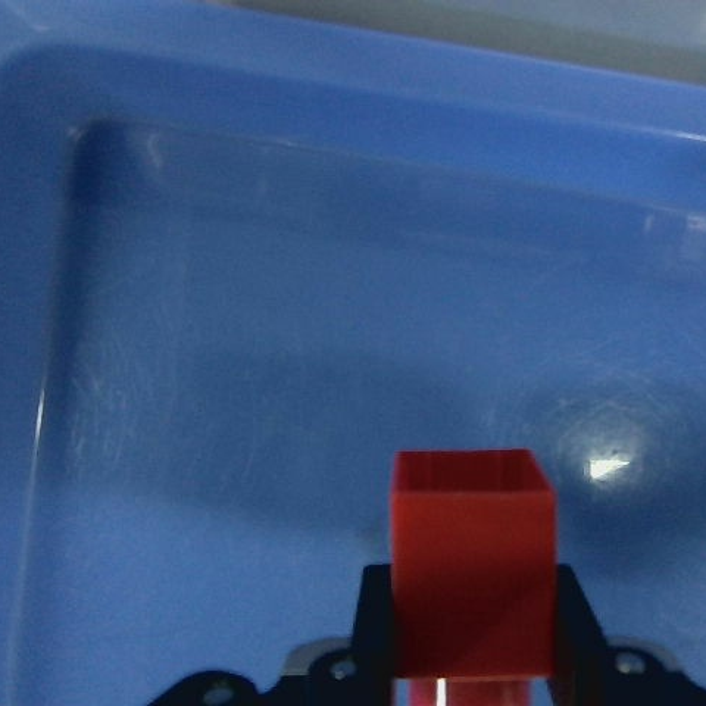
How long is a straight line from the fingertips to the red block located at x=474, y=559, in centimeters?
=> 2.5
